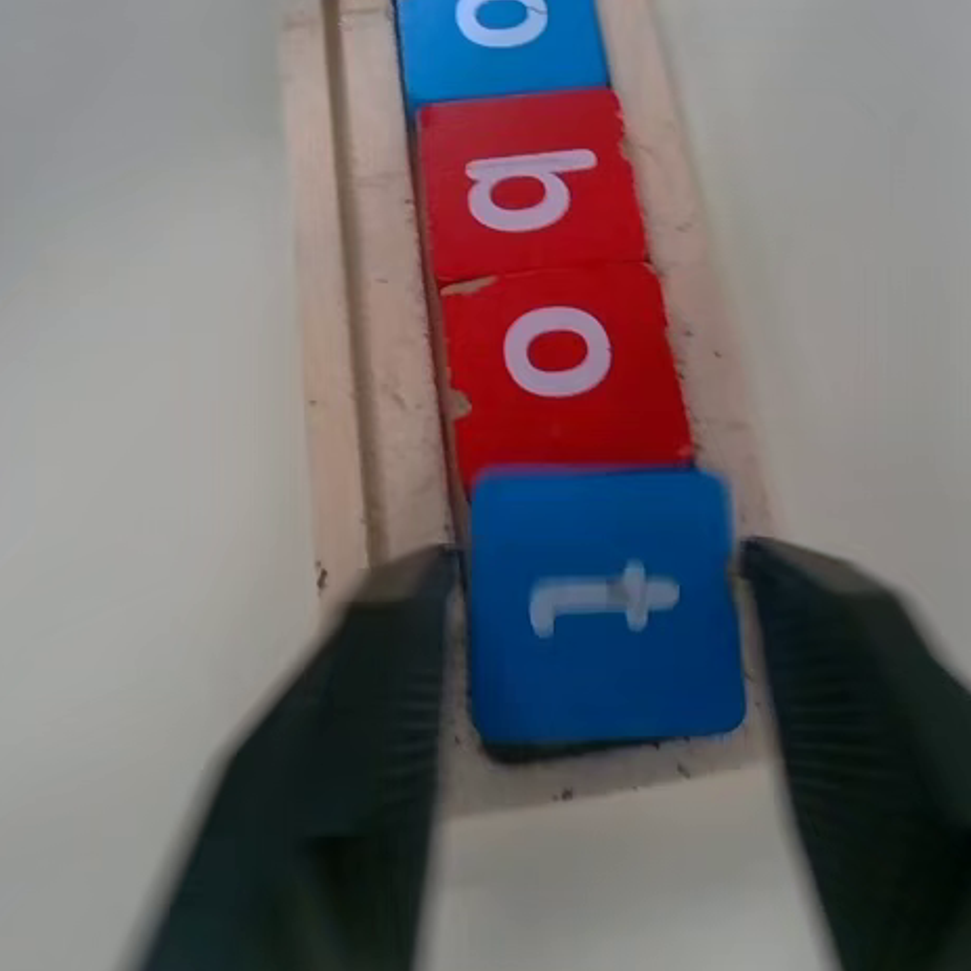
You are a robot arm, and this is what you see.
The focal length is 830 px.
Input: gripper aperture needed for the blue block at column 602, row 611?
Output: I'd estimate 3.0 cm.
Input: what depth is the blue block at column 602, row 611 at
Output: Somewhere near 9.2 cm.
